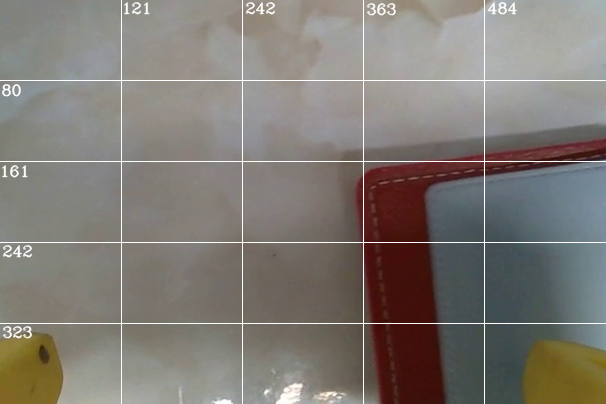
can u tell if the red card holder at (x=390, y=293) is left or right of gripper Right.
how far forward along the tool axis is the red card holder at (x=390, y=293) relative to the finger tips About 1.6 centimetres.
